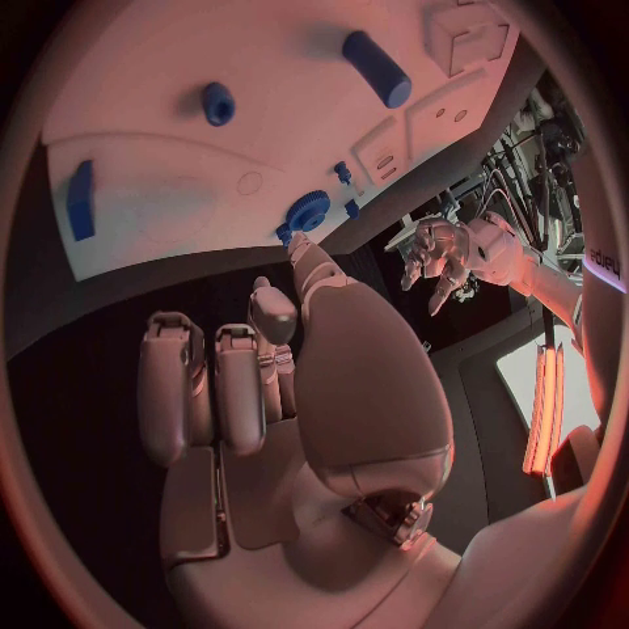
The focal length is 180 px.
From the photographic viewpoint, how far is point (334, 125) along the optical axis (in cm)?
11.1

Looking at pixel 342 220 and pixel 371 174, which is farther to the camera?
pixel 342 220

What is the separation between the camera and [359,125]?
12.0 cm

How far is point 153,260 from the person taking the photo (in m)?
0.129

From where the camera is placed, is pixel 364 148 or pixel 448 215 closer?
pixel 364 148

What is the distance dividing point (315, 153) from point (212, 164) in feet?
0.291

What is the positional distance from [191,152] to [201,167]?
0.013m

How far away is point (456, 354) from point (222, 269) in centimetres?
323.2

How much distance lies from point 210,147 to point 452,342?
3564 mm

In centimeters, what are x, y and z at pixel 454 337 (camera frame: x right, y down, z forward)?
(252.5, 32.8, 246.9)

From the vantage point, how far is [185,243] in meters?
0.142

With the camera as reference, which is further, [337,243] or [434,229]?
[337,243]

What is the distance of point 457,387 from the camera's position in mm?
1717

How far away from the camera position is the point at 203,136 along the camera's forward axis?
69 mm

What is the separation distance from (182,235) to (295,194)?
0.398 feet

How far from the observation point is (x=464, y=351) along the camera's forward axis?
7.025ft

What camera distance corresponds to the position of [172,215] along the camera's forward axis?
105mm

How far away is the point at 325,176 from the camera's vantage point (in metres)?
0.174

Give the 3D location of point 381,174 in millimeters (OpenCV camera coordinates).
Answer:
(101, -155, 205)

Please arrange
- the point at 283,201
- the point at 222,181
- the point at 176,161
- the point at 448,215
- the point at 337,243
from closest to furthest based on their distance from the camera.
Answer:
1. the point at 176,161
2. the point at 222,181
3. the point at 283,201
4. the point at 337,243
5. the point at 448,215

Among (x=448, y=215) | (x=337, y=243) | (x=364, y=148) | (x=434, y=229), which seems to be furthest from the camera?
(x=448, y=215)

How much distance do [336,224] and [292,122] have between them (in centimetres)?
25.5

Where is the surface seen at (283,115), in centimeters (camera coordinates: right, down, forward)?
(-1.6, -9.9, 8.3)
